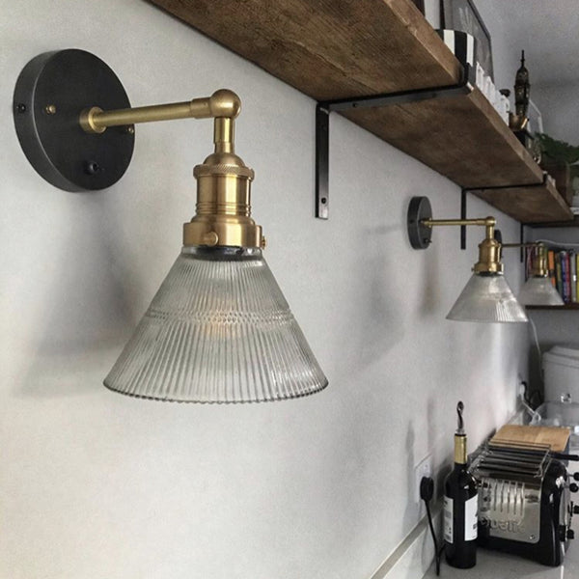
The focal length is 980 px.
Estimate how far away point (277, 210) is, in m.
1.275
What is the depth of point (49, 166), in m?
0.876
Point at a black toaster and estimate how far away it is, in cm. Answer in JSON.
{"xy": [524, 501], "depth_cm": 203.1}
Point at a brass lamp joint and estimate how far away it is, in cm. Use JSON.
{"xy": [208, 176], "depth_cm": 80.2}
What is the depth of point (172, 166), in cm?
106.0
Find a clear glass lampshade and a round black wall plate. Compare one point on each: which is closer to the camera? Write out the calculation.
Clear glass lampshade: pixel (218, 336), depth ≈ 77.8 cm
Round black wall plate: pixel (60, 123), depth ≈ 88.4 cm
Depths: 77.8 < 88.4
Closer to the camera: clear glass lampshade
